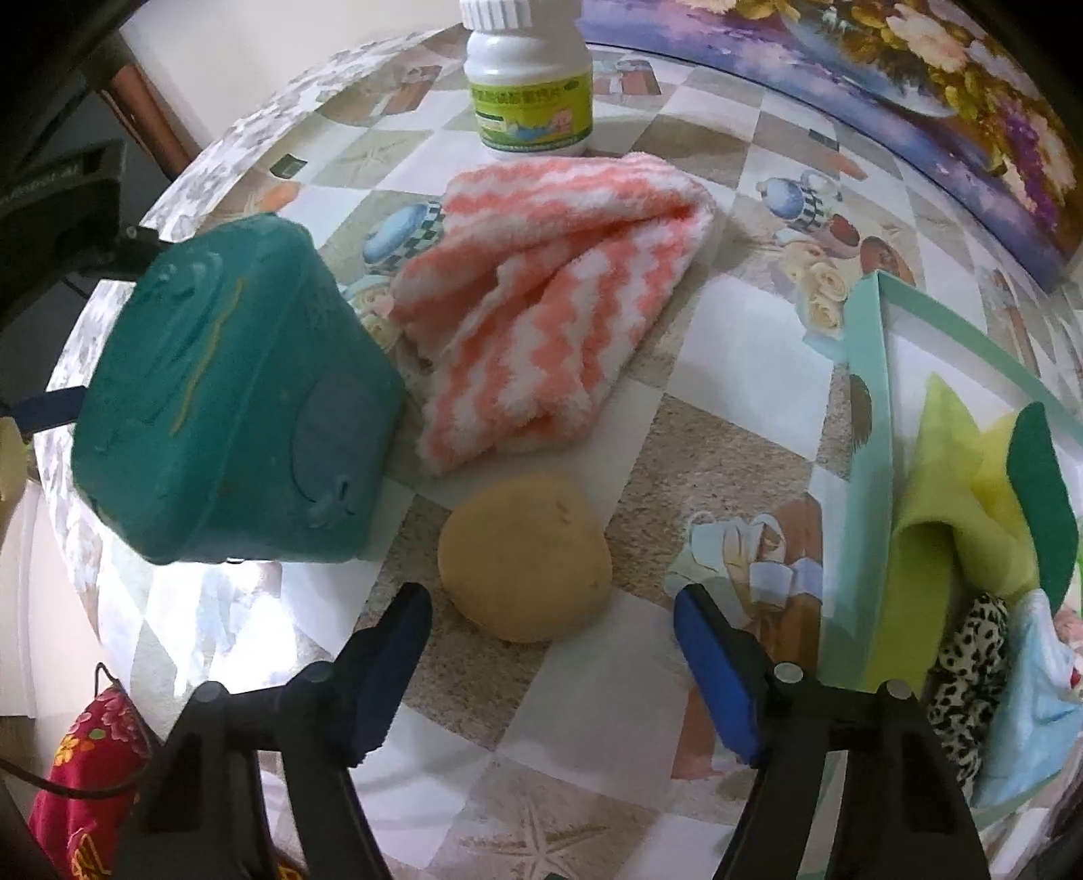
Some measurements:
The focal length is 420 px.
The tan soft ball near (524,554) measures 4.6 centimetres across.
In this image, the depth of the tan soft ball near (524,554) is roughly 10.9 centimetres.
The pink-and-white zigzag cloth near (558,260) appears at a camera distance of 12.4 centimetres.
